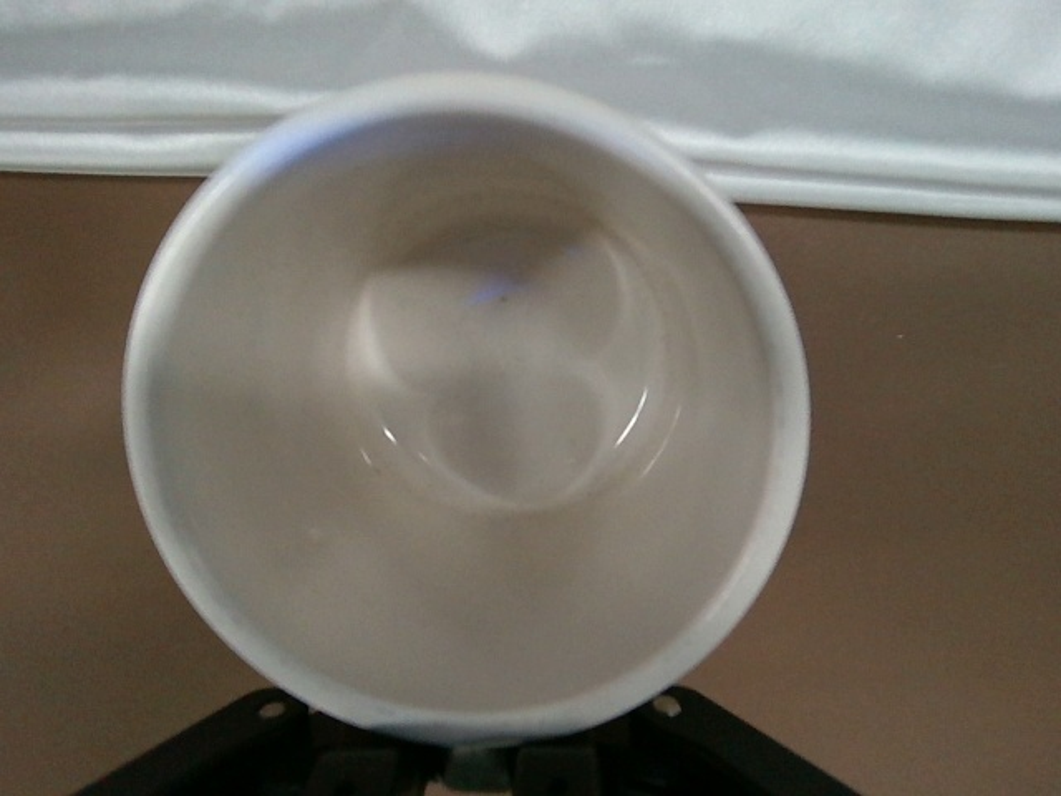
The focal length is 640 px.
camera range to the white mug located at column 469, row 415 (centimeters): 17.5
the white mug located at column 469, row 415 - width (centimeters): 12.8
